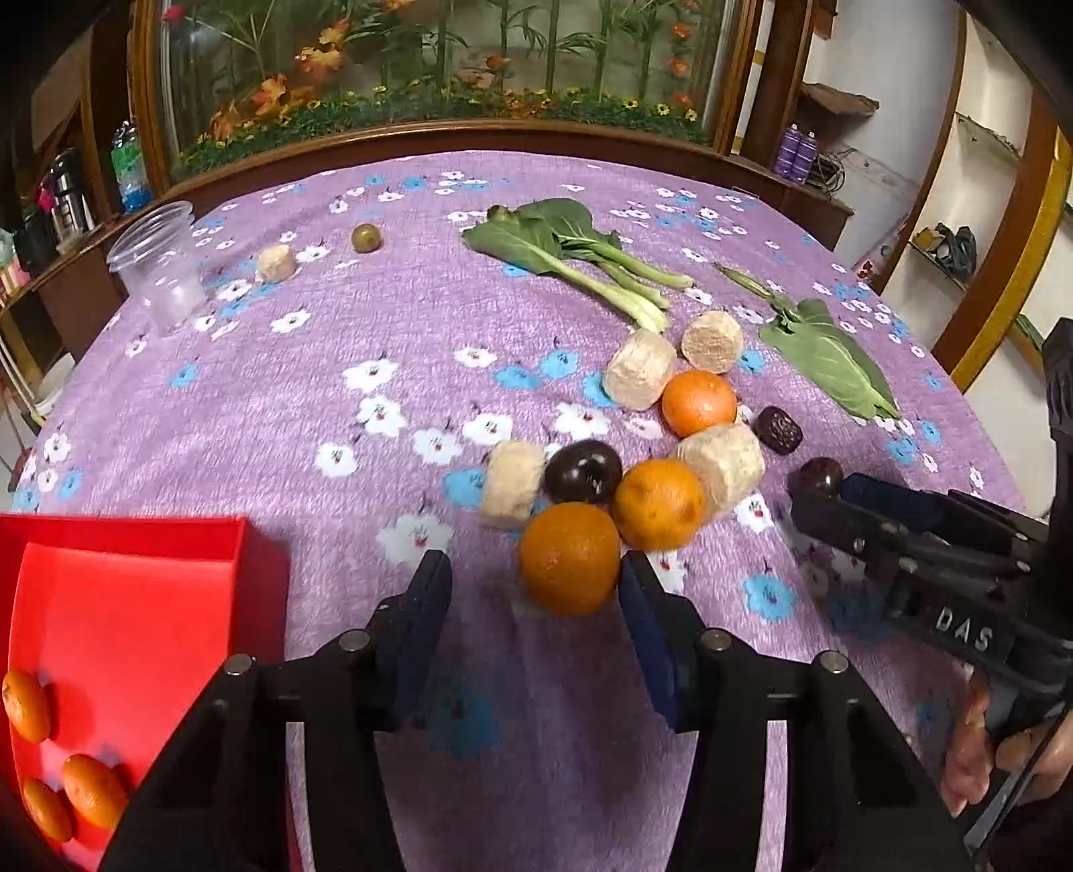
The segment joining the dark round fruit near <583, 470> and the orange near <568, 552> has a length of 3.8 cm.
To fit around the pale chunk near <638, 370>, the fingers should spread 2.6 cm.
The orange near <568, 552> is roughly 2.9 cm across.
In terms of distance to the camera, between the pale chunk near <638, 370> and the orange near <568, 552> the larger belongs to the pale chunk.
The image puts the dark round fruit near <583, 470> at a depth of 14.3 cm.
